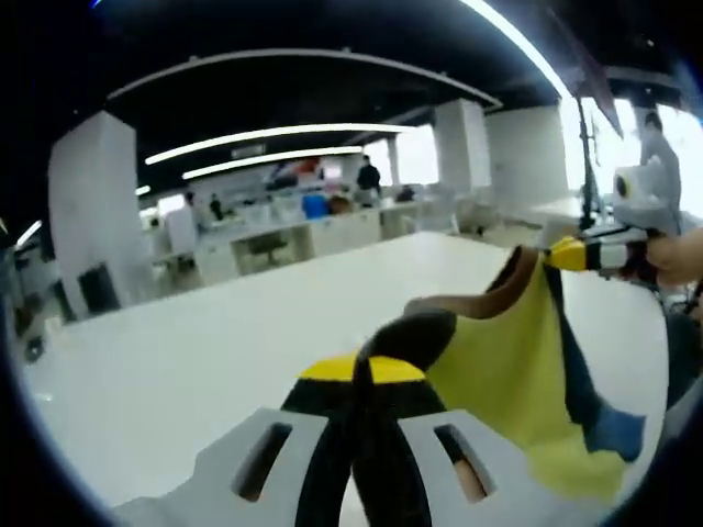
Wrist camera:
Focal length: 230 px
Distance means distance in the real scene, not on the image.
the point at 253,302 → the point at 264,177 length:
7.5 m
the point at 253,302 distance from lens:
0.6 m
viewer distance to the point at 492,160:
4.3 m
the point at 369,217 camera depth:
2.5 m
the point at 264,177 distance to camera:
7.0 m
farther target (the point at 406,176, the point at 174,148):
The point at 406,176
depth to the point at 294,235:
2.9 m
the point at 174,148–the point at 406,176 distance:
6.2 m
